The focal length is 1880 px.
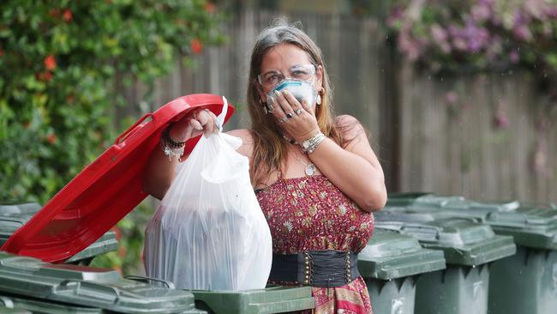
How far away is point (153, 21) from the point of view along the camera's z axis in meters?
13.0

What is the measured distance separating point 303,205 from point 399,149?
39.0 feet

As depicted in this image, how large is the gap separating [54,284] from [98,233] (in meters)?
1.67

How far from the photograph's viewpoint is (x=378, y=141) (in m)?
17.9

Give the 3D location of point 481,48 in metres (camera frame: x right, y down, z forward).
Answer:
(1.99, -1.07, 18.50)

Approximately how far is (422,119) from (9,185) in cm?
801

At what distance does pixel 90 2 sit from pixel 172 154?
18.1ft

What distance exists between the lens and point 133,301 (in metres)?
5.37

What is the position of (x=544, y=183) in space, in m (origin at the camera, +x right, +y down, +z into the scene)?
(2.90, 0.28, 20.47)

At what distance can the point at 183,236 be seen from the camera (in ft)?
20.7

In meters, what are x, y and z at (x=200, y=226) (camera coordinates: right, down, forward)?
(-0.26, 0.23, 6.26)

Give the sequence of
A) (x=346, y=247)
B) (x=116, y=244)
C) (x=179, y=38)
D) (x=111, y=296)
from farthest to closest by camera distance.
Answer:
(x=179, y=38), (x=116, y=244), (x=346, y=247), (x=111, y=296)

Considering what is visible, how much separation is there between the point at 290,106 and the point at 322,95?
1.56 feet

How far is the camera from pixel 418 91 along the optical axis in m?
18.4

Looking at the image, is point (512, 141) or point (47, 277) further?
point (512, 141)

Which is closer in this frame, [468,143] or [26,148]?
[26,148]

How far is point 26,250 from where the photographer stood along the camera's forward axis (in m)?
6.71

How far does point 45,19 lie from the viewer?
37.8 feet

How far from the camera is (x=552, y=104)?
20.2 m

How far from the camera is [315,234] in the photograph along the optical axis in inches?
252

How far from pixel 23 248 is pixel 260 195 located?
33.7 inches

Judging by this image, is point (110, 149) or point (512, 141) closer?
point (110, 149)

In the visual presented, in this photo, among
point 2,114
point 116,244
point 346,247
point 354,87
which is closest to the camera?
point 346,247
